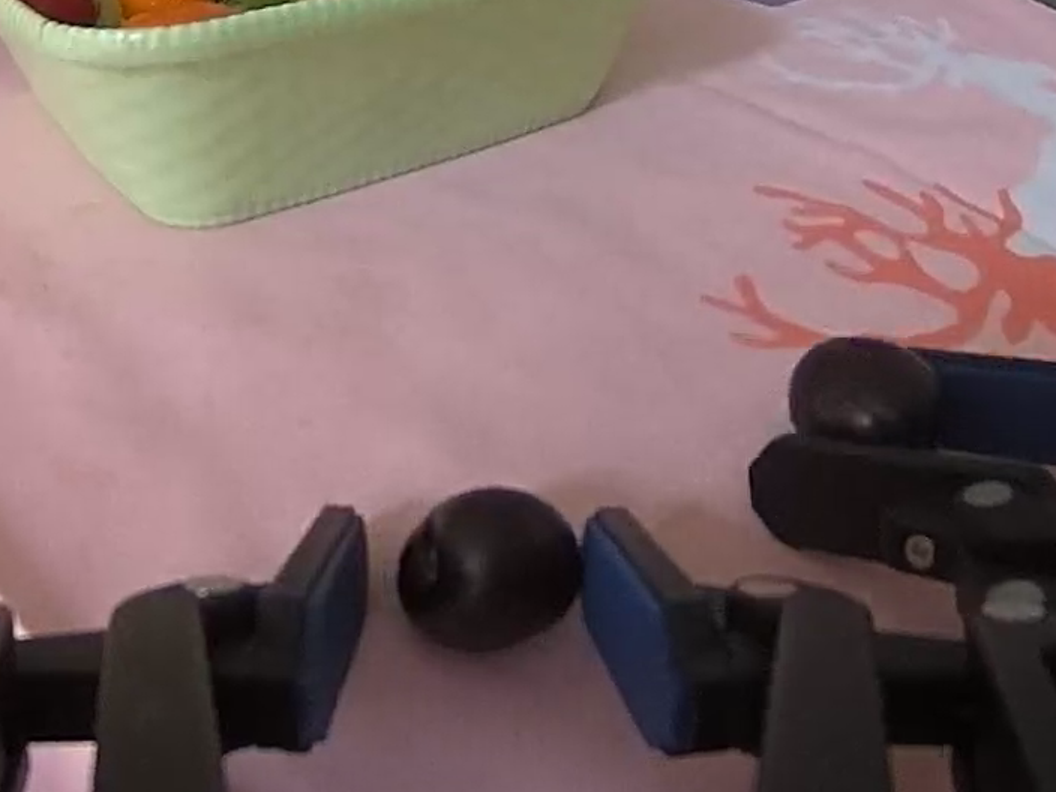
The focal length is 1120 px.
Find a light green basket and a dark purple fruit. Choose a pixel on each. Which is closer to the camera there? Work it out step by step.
Light green basket: pixel (242, 116), depth ~ 22.2 cm
Dark purple fruit: pixel (492, 561), depth ~ 13.7 cm
Depths: 13.7 < 22.2
Closer to the camera: dark purple fruit
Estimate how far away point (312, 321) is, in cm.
21.7
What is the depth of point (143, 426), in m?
0.189
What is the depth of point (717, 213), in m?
0.259
